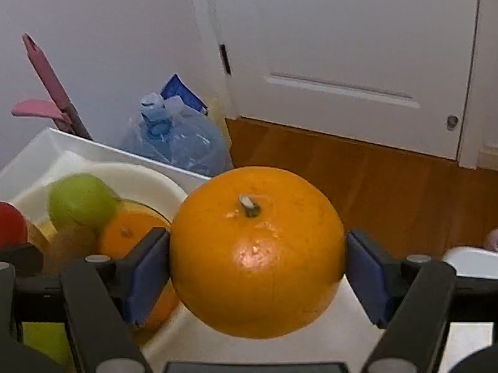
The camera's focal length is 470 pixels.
**Moving straight at a fixed speed, which of the green apple or the large round orange at (x=256, y=252) would take the camera fewer seconds to touch? Answer in JSON.**
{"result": "the large round orange"}

**To tow the green apple closer to the centre of the photo, which side of it should the rope be tied to, right or left? Answer in JSON.**
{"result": "right"}

**When pixel columns are numbered from the right, which object has the smaller column index, the large round orange at (x=256, y=252) or the green apple? Answer in JSON.**
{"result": "the large round orange"}

**If the green apple and the large round orange at (x=256, y=252) were towed in a line straight toward the camera, would the green apple be in front? Answer in JSON.**
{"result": "no"}

